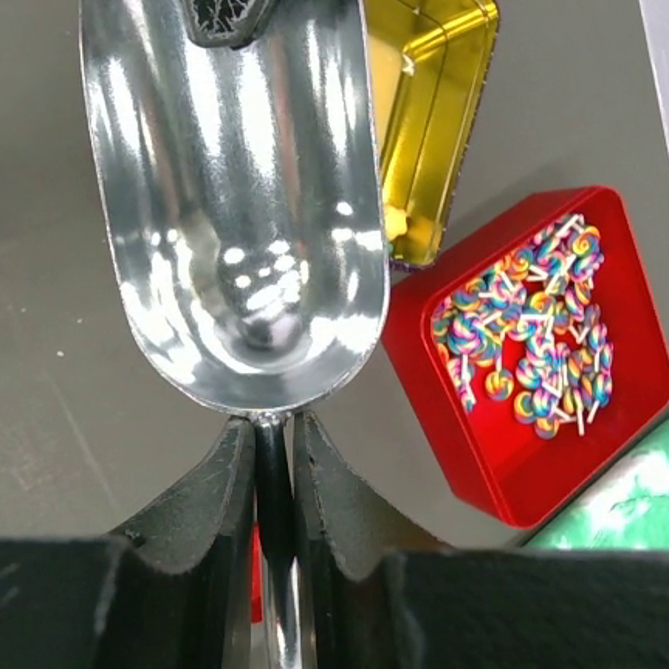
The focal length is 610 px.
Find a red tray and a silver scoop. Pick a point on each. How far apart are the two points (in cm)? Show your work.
Red tray: pixel (508, 473), depth ≈ 47.1 cm
Silver scoop: pixel (237, 152), depth ≈ 13.0 cm
Gap across the image ≈ 22.9 cm
Depth gap = 47.1 - 13.0 = 34.1 cm
Distance = √(gap across the image² + depth gap²) = √(22.9² + 34.1²) = 41.1 cm
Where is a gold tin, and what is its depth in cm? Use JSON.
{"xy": [429, 20], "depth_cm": 38.9}
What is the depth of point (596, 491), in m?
0.499
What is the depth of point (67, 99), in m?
0.319
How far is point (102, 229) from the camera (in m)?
0.334
